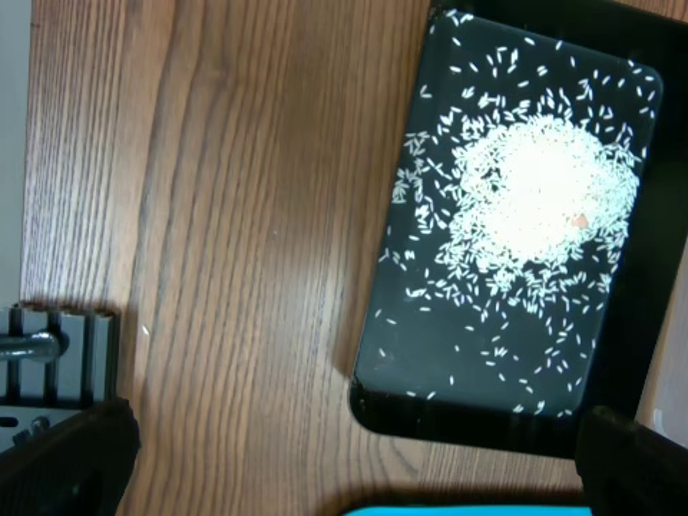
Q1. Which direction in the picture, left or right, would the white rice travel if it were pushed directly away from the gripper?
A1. right

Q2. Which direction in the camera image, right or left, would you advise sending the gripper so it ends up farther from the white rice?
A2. left

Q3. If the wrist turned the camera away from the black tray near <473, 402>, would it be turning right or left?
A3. left

